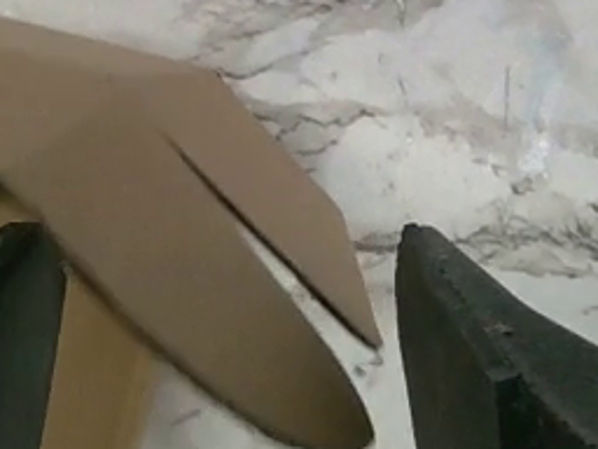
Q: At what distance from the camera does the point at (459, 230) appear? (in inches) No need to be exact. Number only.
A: 15
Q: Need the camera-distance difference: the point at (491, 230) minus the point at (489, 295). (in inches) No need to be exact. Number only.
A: 10
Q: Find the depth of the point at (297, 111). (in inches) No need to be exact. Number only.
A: 15
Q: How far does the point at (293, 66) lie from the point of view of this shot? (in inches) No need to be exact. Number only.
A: 15
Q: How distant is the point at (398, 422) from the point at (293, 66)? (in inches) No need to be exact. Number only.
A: 5
